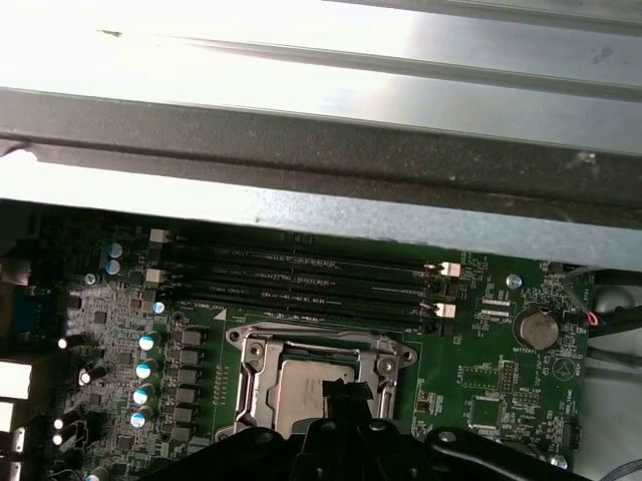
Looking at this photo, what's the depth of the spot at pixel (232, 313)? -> I'd estimate 21.5 centimetres.
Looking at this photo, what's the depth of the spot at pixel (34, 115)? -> I'd estimate 6.5 centimetres.
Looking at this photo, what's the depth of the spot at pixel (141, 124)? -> I'd estimate 6.4 centimetres.
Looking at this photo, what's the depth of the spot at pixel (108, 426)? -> I'd estimate 21.5 centimetres.
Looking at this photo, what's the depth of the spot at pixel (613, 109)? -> I'd estimate 23.1 centimetres.
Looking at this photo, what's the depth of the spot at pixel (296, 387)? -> I'd estimate 20.6 centimetres.
